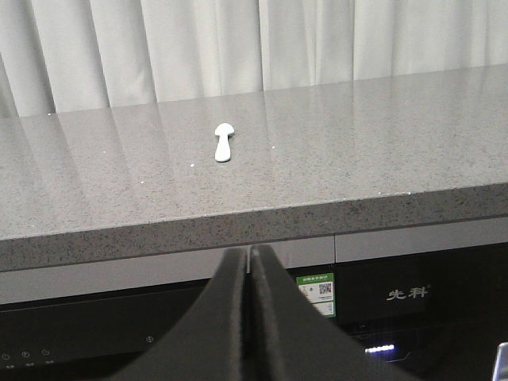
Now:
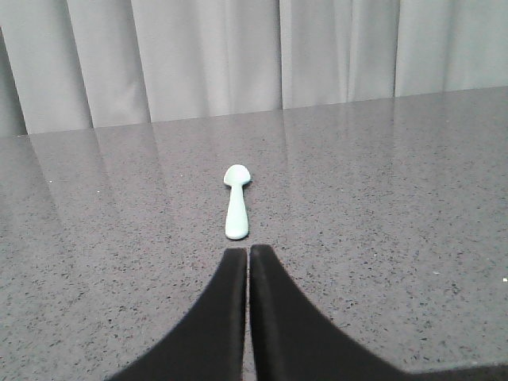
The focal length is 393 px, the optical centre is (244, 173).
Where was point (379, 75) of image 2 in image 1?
[340, 63]
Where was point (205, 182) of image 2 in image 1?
[201, 136]
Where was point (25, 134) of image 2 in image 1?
[53, 113]
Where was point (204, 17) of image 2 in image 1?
[199, 17]
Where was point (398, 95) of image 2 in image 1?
[355, 79]
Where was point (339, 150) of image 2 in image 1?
[300, 115]
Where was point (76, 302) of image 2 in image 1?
[124, 192]
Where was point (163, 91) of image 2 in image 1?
[166, 77]
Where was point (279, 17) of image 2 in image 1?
[259, 17]
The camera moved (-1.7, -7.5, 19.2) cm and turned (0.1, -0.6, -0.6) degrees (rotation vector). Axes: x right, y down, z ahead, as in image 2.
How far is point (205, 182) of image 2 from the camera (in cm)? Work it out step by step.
In image 1: (201, 136)
Lens distortion: small
Corrected for the turn = (201, 136) rotated by (-0.1, 0.6, 0.6) degrees = (206, 136)
Shift in y = 136 - 182 = -46 px
Pixels from centre = 136 - 173 = -37 px
Depth = (focal length * move down - pixels from centre * move ahead) / shift = (393 * (-7.5) - (-37) * 19.2) / (-46) = (-2947.5 - (-710.4)) / (-46) = -2237.1 / (-46) = 48.6 cm
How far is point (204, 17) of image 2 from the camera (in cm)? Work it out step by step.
In image 1: (199, 17)
Lens distortion: small
Corrected for the turn = (199, 17) rotated by (-0.1, 0.6, 0.6) degrees = (205, 18)
Shift in x = 205 - 204 = 1 px, too small to triangulate
Depth ~ 75.5 cm
